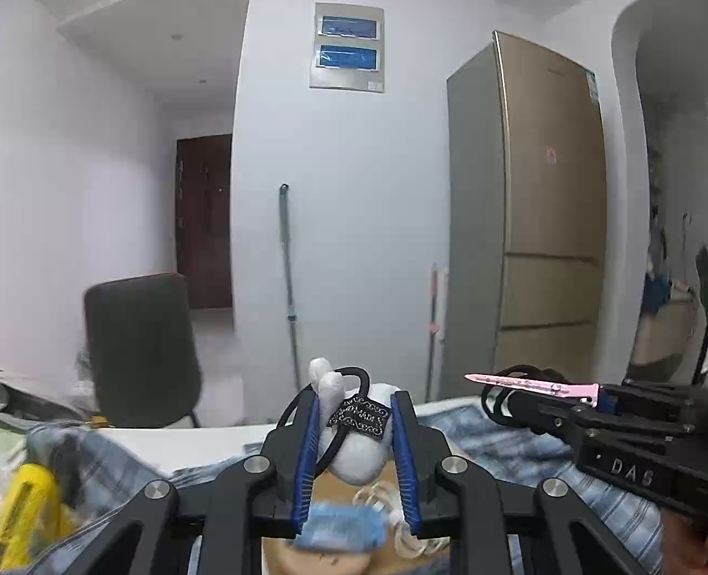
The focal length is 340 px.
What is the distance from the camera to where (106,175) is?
202.3 centimetres

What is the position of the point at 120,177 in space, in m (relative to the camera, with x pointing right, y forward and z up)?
(-1.985, 2.254, 0.985)

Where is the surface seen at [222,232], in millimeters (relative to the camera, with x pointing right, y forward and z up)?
(-1544, 3734, 667)

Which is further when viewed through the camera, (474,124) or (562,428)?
(474,124)

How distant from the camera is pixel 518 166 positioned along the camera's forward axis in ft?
3.13

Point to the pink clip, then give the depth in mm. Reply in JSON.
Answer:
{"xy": [534, 382], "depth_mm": 178}

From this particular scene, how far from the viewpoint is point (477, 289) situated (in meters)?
1.22

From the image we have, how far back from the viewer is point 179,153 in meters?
3.49

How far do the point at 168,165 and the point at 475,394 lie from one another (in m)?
3.88

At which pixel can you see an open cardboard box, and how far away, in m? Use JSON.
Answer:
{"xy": [332, 491], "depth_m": 0.334}

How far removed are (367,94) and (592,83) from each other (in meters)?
0.99

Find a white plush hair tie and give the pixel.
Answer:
[360, 450]

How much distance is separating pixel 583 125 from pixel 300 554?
4.775ft

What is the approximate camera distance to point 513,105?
910 millimetres

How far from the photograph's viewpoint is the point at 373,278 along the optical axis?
1.46 meters

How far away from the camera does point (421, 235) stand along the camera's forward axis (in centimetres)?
146.3

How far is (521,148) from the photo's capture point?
942 mm

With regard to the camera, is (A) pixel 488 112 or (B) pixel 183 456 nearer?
(B) pixel 183 456

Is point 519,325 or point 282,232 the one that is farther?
point 282,232

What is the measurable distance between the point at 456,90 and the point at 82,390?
8.544ft
